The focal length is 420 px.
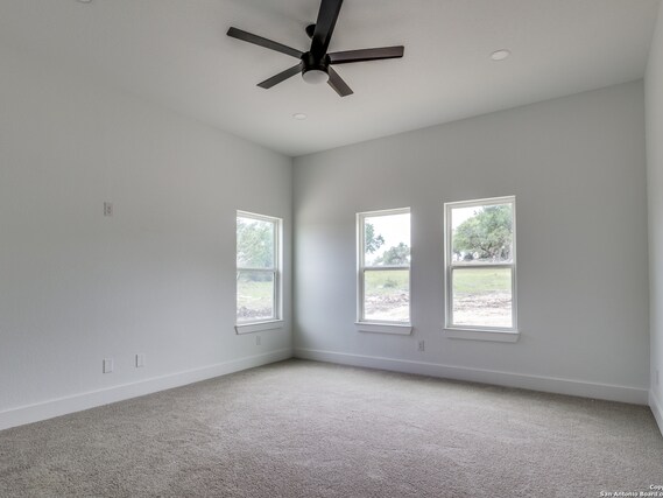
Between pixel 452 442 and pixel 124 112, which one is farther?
pixel 124 112

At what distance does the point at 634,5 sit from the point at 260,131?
3634 mm

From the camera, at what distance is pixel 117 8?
9.06 feet

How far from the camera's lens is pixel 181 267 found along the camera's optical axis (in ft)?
14.6

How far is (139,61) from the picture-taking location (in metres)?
3.42

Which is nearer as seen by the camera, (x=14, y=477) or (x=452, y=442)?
(x=14, y=477)

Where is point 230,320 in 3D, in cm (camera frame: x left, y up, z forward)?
(121, -85, 498)

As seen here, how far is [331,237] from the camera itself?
566 cm

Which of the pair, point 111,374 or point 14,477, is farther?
point 111,374

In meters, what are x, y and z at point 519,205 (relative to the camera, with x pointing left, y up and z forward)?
(-1.93, 0.45, 4.35)

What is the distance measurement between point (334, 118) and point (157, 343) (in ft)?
9.91

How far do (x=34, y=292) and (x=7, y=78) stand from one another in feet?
5.45

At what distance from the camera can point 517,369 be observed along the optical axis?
4275 millimetres

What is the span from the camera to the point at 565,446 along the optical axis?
9.29ft

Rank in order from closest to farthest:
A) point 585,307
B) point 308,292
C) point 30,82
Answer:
point 30,82 < point 585,307 < point 308,292

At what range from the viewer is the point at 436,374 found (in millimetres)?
4731

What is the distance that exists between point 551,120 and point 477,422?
2.98m

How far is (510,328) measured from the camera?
4376mm

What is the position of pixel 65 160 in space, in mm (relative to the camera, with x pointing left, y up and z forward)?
(2260, 754, 3537)

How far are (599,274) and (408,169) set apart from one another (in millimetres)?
2282

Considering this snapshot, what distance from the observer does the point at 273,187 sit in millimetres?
5736

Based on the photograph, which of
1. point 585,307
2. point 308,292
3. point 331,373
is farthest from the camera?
point 308,292

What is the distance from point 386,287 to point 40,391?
3649 mm
